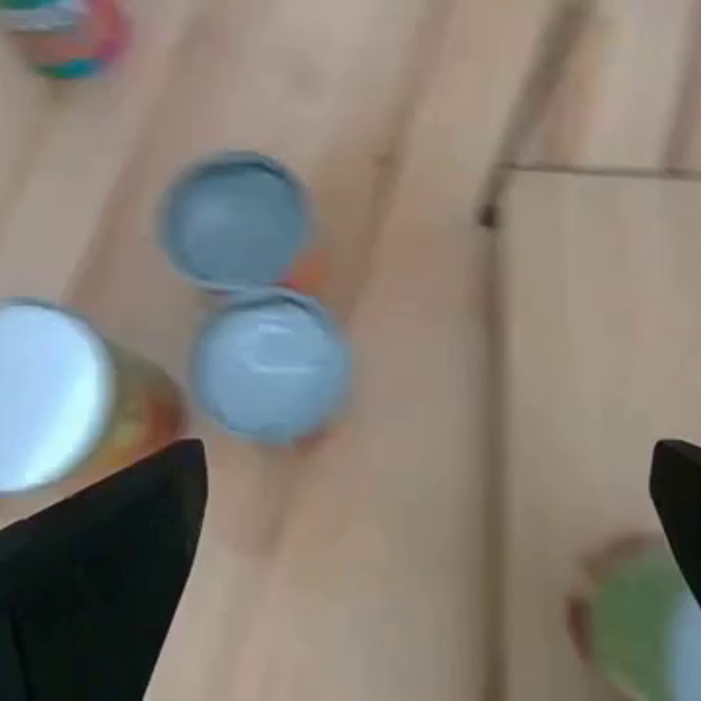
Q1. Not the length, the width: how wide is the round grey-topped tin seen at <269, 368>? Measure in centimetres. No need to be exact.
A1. 7 centimetres

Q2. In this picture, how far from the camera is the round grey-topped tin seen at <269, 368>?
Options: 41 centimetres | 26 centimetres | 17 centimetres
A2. 26 centimetres

